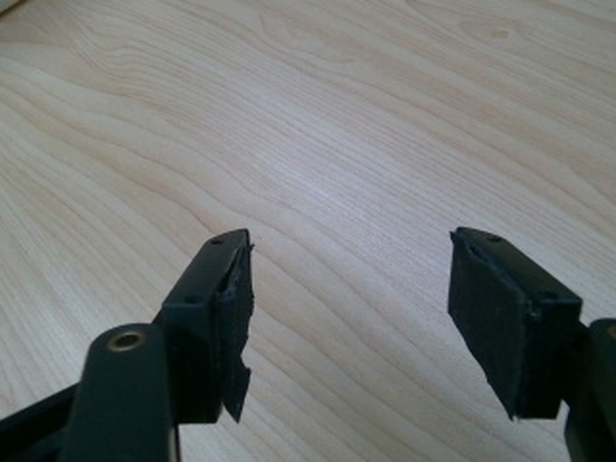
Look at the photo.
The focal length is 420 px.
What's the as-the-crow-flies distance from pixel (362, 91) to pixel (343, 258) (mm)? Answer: 100
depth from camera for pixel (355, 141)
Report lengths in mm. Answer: 213
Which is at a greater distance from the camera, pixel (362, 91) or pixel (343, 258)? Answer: pixel (362, 91)
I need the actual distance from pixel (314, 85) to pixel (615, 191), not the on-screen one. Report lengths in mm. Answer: 157
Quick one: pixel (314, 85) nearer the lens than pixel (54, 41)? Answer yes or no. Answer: Yes
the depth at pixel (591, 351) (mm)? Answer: 63
